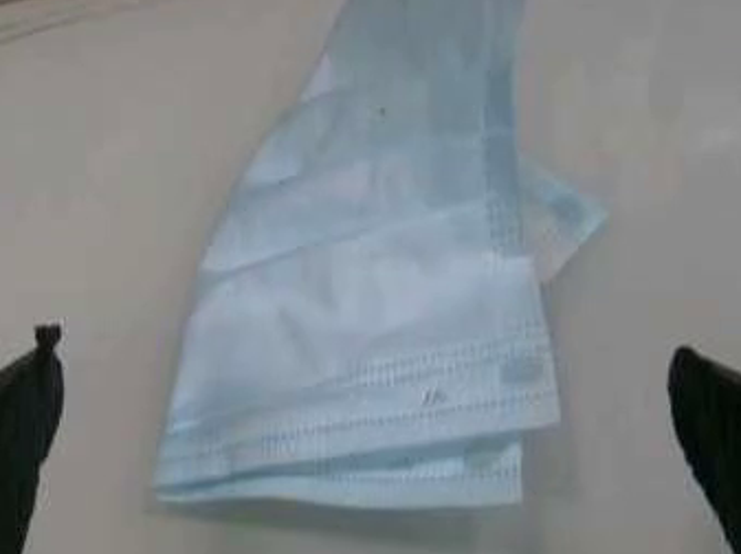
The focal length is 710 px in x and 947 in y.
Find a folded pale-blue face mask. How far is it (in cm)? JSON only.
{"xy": [385, 319], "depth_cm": 17.7}
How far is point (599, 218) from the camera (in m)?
0.185
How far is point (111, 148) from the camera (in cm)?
23.3
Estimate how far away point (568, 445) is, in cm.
15.6
